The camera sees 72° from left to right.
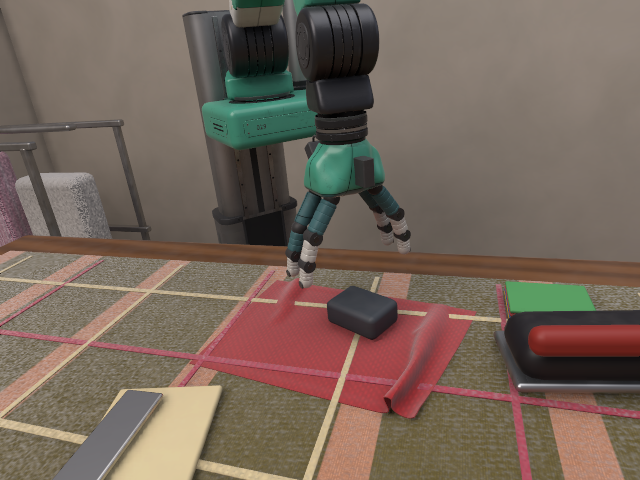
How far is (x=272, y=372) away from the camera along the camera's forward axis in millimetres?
517

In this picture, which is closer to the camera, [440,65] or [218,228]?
[218,228]

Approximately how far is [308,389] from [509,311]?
0.278 metres

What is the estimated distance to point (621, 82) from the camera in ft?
4.578

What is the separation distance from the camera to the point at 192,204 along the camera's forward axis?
2049mm

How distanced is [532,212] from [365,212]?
24.78 inches

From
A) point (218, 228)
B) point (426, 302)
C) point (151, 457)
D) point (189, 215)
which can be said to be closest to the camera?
point (151, 457)

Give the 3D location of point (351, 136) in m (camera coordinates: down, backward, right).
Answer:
(-0.113, -0.479, 0.034)

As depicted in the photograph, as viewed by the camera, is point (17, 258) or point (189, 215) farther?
point (189, 215)

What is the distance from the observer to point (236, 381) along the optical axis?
0.509 meters

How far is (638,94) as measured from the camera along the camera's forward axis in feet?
4.579

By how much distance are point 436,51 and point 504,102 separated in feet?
0.957

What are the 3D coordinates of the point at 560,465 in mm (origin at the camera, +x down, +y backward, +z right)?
(193, -377, 206)

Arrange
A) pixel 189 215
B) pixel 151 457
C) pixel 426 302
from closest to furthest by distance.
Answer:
pixel 151 457
pixel 426 302
pixel 189 215

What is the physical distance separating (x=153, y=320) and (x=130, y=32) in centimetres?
158.4

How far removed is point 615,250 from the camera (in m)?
1.607

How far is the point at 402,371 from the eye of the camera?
49.8 centimetres

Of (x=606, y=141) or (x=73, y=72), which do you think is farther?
(x=73, y=72)

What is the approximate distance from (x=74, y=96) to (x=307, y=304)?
6.182 feet

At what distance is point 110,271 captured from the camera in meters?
0.813

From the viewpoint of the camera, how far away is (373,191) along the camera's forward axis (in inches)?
20.59

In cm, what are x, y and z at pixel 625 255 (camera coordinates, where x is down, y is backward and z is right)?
(5.6, -160.4, 111.3)

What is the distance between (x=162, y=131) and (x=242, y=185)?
1055 mm
